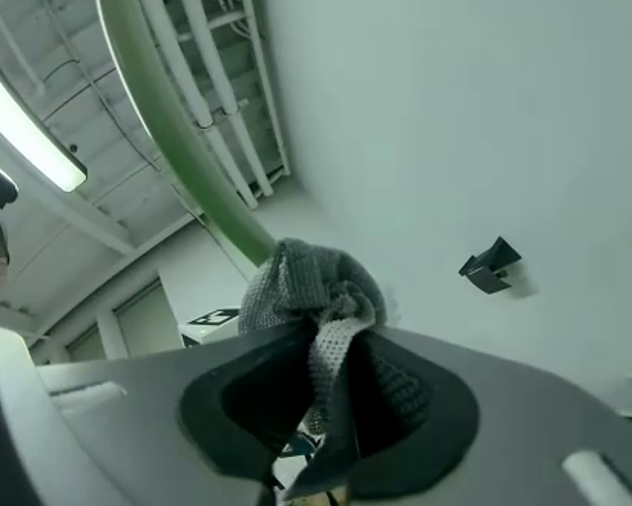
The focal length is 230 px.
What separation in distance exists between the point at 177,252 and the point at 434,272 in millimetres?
2070

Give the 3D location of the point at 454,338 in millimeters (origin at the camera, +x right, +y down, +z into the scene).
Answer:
(858, 570, 1313)

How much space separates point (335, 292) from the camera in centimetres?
11.3

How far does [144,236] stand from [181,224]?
35.0 cm

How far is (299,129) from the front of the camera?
4.329 feet

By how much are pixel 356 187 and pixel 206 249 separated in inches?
57.54

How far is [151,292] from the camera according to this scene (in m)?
2.038

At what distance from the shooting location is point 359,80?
65.9 centimetres

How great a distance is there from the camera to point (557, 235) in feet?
1.349

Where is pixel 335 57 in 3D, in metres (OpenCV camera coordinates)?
(0.056, -0.715, 0.667)

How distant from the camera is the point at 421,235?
0.962 metres

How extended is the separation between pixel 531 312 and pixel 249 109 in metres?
2.138

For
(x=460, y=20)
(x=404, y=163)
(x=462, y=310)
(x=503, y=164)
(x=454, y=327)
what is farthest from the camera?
(x=454, y=327)

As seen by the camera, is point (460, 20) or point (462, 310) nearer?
point (460, 20)

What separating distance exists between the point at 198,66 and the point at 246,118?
0.608 metres

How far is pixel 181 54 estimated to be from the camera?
31.28 inches

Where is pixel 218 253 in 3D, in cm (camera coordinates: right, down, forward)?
(-83.9, 2.1, 196.5)

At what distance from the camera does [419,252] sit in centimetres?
106.6

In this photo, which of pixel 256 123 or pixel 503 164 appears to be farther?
pixel 256 123

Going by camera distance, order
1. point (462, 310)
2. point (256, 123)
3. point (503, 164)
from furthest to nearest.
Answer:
point (256, 123) → point (462, 310) → point (503, 164)

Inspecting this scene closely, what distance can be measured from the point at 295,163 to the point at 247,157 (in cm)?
40.3

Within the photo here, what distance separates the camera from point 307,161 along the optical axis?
61.48 inches
